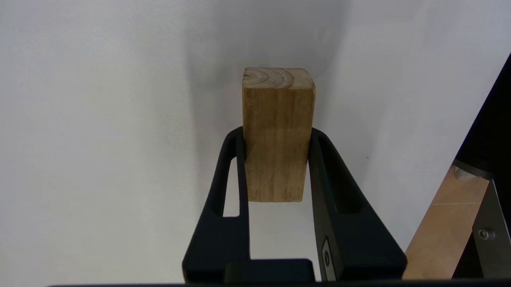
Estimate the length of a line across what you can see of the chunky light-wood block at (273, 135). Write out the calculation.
True span ≈ 2.8 cm
Edge pixels: (243, 135), (310, 135)
Span in the image = 310 − 243 = 67 px
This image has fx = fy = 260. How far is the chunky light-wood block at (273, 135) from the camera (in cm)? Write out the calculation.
Distance = focal length × true span ÷ span in the image = 260 × 2.8 ÷ 67 = 10.9 cm
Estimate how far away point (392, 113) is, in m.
0.155
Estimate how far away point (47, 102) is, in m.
0.128
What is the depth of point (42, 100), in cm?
12.7
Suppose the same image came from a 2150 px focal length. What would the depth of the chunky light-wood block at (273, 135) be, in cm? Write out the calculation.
Distance = focal length × true span ÷ span in the image = 2150 × 2.8 ÷ 67 = 89.9 cm
